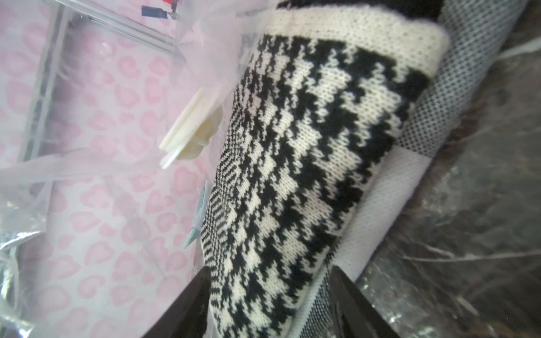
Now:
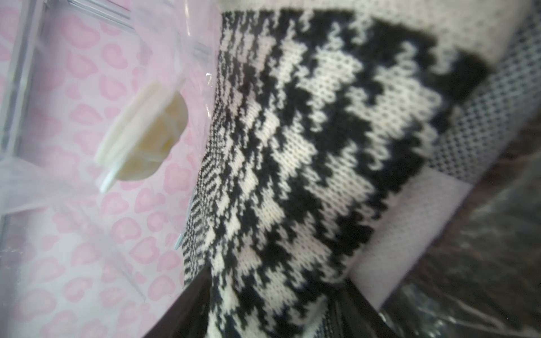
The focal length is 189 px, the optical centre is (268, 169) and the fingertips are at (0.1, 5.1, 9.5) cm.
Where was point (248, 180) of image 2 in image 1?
[267, 165]
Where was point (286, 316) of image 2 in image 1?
[299, 265]
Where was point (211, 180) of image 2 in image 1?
[231, 171]
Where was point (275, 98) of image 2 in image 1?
[289, 100]
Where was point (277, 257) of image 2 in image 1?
[292, 219]
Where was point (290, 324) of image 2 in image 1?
[302, 272]
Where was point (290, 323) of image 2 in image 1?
[302, 271]
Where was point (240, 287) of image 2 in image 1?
[262, 247]
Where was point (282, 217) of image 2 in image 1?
[296, 187]
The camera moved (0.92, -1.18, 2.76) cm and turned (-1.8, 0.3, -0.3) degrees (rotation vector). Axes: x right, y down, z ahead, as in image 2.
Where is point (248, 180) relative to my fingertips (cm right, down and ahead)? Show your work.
Same point in image 1: (267, 165)
Lens distortion: small
With the camera's turn undone = (267, 165) rotated by (1.8, -0.3, 0.3) degrees = (266, 159)
Shift in y = 159 - 180 = -21 px
Pixels from centre = 159 - 169 = -10 px
Depth = (focal length * move down - pixels from centre * move ahead) / shift = (189 * (-1.18) - (-10) * 2.76) / (-21) = (-223.02 - (-27.6)) / (-21) = -195.42 / (-21) = 9.3 cm
Right of the camera = (x - centre x) * depth / focal length = (248 - 268) * 9.3 / 189 = -1.0 cm
Down from the camera = (y - centre y) * depth / focal length = (180 - 169) * 9.3 / 189 = 0.5 cm
Offset = (right, down, depth) - fingertips = (-1.0, 0.5, 9.3) - (0.1, 5.1, 9.5) = (-1.1, -4.6, -0.2) cm
Between the fingers? no
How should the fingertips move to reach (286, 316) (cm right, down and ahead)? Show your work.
Same point in image 1: (299, 265)
Lens distortion: small
With the camera's turn undone = (299, 265) rotated by (1.8, -0.3, 0.3) degrees = (297, 258)
Shift in y = 258 - 316 = -58 px
Pixels from centre = 258 - 169 = 89 px
Depth = (focal length * move down - pixels from centre * move ahead) / shift = (189 * (-1.18) - 89 * 2.76) / (-58) = (-223.02 - 245.64) / (-58) = -468.66 / (-58) = 8.1 cm
Right of the camera ≈ 0.8 cm
Down from the camera ≈ 5.9 cm
Offset = (right, down, depth) - fingertips = (0.8, 5.9, 8.1) - (0.1, 5.1, 9.5) = (0.7, 0.8, -1.4) cm
Between the fingers? yes
